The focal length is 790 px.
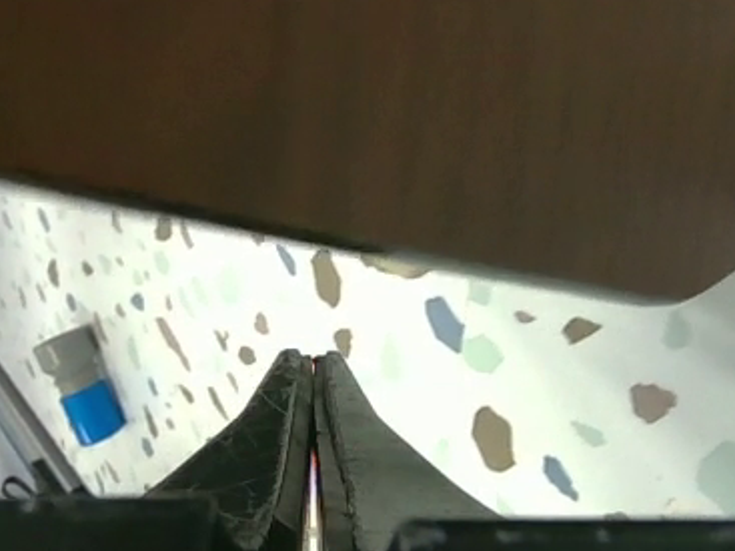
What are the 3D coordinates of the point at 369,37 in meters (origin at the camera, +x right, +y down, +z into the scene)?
(0.000, -0.016, 0.051)

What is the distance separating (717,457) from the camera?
6.21 inches

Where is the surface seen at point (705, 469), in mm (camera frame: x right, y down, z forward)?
(67, 39, 161)

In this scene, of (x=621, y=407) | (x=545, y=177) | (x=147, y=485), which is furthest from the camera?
(x=147, y=485)

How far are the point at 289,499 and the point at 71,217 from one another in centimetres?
37.3

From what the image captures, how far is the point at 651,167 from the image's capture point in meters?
0.08

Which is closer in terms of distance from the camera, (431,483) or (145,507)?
(145,507)

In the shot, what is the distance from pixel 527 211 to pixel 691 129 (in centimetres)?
2.8

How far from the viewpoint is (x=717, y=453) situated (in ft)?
0.52

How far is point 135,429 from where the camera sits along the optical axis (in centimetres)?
44.4

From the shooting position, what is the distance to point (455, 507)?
0.09 m

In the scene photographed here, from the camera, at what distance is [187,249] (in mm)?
313

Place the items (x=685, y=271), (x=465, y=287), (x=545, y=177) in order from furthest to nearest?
(x=465, y=287)
(x=685, y=271)
(x=545, y=177)

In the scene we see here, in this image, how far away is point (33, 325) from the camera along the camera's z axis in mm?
559

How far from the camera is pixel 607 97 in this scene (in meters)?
0.07

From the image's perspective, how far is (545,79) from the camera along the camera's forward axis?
6.6 cm

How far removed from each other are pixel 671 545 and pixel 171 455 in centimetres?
40.0

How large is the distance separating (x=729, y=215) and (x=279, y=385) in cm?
6.6

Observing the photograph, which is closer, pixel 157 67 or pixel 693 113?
pixel 157 67

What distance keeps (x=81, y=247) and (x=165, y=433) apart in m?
0.11

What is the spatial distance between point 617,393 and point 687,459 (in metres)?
0.02

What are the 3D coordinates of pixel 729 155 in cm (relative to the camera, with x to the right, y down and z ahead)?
(4.3, -1.4, 9.5)

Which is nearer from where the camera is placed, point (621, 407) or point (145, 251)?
point (621, 407)
